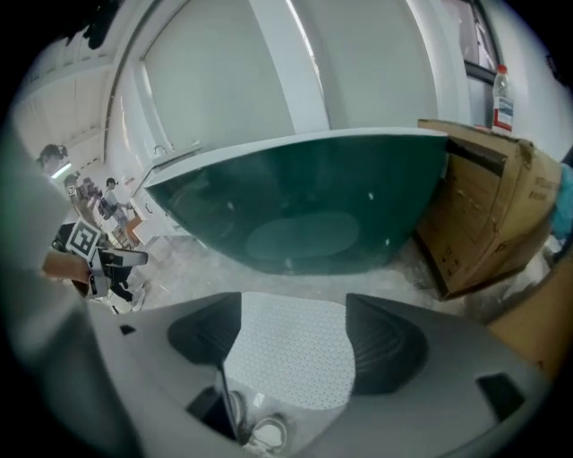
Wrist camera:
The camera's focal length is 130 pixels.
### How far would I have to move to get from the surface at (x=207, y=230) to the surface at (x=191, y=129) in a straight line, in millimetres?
Around 1372 millimetres.

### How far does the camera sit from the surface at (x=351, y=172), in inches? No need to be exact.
Around 9 inches.

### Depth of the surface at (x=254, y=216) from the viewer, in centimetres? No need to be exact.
Around 35 centimetres.

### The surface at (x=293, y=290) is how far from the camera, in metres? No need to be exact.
Around 0.57 metres.

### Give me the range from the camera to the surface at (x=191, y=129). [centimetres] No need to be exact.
Around 101 centimetres.

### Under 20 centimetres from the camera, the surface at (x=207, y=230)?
No.

